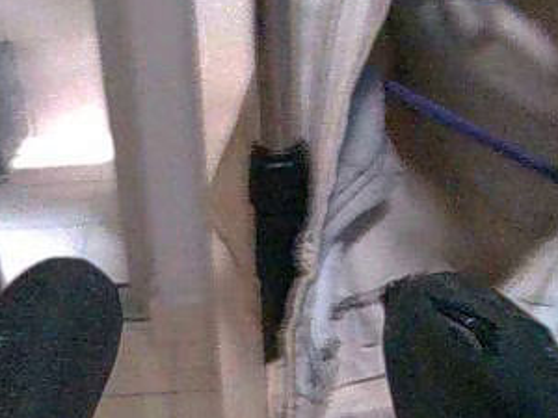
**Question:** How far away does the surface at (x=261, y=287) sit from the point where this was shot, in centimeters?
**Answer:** The camera is 39.8 centimeters from the surface at (x=261, y=287).

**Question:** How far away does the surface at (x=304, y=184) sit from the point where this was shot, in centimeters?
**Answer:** The camera is 36.8 centimeters from the surface at (x=304, y=184).

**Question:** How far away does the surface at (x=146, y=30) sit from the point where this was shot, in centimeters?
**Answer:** The camera is 109.8 centimeters from the surface at (x=146, y=30).

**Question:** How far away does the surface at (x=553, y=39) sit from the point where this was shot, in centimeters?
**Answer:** The camera is 31.8 centimeters from the surface at (x=553, y=39).

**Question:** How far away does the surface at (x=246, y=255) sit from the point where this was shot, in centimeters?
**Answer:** The camera is 42.4 centimeters from the surface at (x=246, y=255).

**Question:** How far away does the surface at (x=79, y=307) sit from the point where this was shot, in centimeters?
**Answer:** The camera is 8.4 centimeters from the surface at (x=79, y=307).

